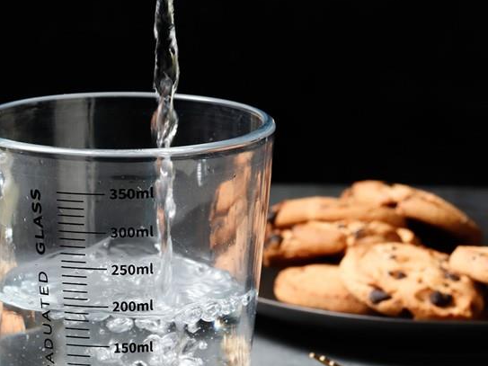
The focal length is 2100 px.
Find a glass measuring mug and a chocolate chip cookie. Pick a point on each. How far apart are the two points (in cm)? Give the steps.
Glass measuring mug: at (107, 284), depth ~ 61.0 cm
Chocolate chip cookie: at (410, 282), depth ~ 74.4 cm
Difference across the image ~ 10.6 cm
Depth difference = 74.4 - 61.0 = 13.4 cm
Straight-line distance = sqrt(difference across the image**2 + depth difference**2) = sqrt(10.6**2 + 13.4**2) = 17.1 cm
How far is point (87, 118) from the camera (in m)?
0.67
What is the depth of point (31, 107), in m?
0.66
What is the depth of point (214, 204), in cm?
62.0
